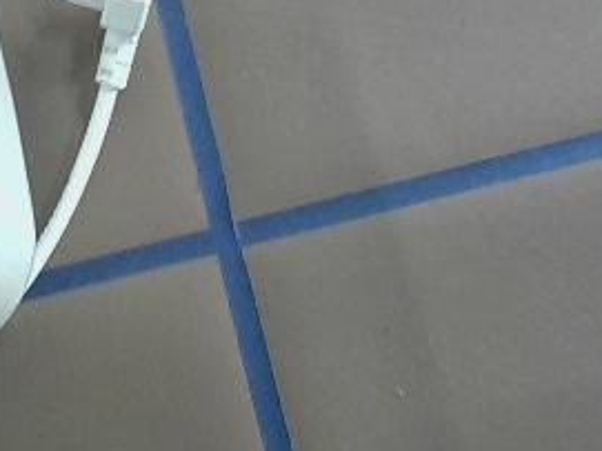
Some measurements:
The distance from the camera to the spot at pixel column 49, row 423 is 372 mm.
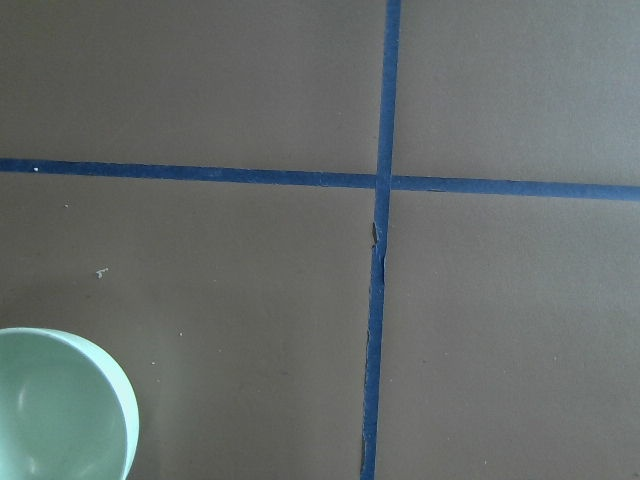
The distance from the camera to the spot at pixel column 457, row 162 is 322 mm.
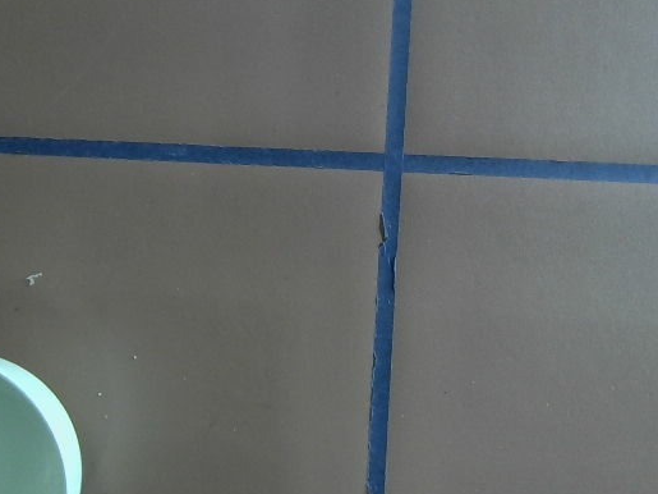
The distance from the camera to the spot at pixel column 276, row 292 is 328 mm.
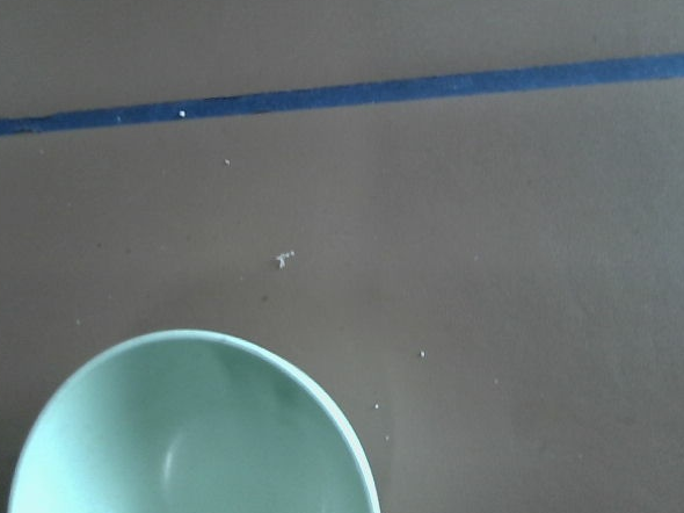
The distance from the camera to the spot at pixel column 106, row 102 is 270 mm.
